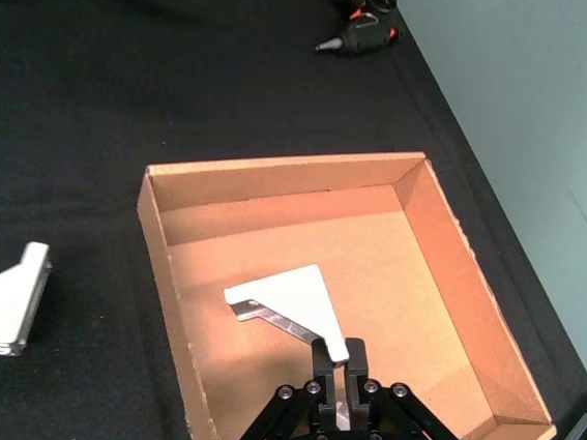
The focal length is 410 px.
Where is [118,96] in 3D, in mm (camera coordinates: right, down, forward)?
(-107, -76, 251)

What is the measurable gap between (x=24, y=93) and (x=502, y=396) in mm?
349

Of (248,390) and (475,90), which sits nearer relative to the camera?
(248,390)

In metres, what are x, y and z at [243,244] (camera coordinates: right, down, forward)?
(-0.029, 0.015, 0.246)

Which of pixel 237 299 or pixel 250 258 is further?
pixel 250 258

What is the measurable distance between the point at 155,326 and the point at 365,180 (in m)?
0.176

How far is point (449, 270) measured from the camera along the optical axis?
29.3 centimetres

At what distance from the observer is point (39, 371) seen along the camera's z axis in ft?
0.585

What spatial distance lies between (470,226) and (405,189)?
0.084 m

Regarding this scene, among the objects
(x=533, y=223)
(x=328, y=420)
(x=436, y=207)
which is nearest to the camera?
(x=328, y=420)

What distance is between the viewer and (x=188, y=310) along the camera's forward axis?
0.708 ft

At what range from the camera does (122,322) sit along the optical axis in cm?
20.0

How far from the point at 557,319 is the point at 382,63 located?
0.290 m

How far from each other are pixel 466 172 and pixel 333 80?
0.155 m

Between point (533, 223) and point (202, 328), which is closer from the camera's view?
point (202, 328)

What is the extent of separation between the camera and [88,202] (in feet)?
0.713

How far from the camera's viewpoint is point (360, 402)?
0.442 ft

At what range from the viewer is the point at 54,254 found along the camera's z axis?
0.655 ft

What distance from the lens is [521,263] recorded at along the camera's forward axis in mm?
365

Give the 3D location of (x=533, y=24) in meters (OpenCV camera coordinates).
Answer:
(0.366, -0.299, 0.598)

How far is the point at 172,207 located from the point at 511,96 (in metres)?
0.615

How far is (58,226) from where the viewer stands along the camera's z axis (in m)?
0.206

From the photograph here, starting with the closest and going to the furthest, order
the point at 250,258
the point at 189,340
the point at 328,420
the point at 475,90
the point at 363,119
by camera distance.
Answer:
1. the point at 328,420
2. the point at 189,340
3. the point at 250,258
4. the point at 363,119
5. the point at 475,90
